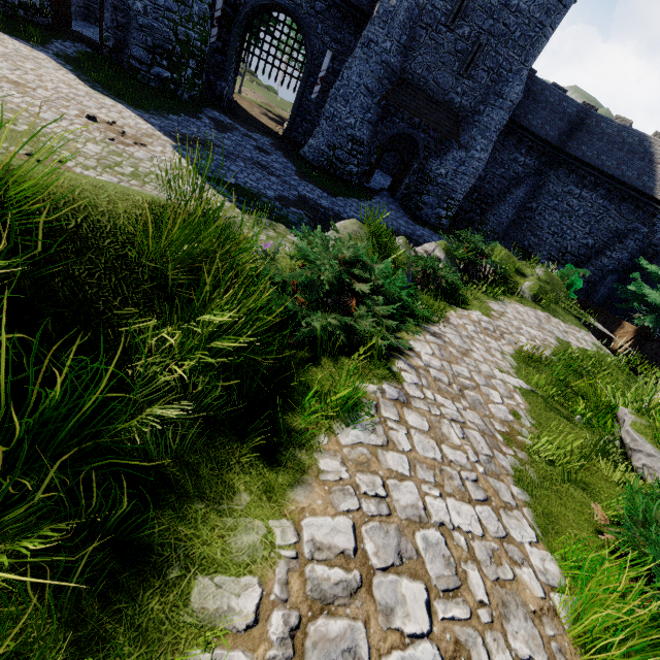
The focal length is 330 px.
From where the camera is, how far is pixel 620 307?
779 inches

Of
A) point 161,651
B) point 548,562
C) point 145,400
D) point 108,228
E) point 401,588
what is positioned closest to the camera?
point 161,651

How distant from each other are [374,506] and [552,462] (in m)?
3.44

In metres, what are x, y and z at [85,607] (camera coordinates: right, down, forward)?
(-1.14, 1.29, 1.54)

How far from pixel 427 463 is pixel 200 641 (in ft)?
7.21

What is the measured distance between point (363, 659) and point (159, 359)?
215 cm

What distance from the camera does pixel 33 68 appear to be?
1281 centimetres

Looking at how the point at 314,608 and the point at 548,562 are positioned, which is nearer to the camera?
the point at 314,608

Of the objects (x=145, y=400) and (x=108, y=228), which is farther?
(x=108, y=228)

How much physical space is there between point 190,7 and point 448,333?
2272 centimetres

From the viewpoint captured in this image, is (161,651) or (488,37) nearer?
(161,651)

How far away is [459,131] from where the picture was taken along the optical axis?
71.3 feet

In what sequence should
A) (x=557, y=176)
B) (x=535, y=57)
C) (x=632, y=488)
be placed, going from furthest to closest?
(x=557, y=176), (x=535, y=57), (x=632, y=488)

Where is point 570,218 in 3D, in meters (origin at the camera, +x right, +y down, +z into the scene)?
(17.65, -8.20, 24.19)

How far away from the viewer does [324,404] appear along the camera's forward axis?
10.3ft

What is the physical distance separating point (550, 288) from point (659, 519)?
40.7 feet

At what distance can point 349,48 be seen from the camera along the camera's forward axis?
2186 cm

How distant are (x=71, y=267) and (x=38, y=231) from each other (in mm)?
287

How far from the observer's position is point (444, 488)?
118 inches

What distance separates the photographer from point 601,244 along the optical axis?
75.4ft

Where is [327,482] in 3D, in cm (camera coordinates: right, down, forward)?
(-2, 116, 252)

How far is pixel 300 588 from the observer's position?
6.10ft

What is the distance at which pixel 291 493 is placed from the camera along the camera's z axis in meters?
2.39
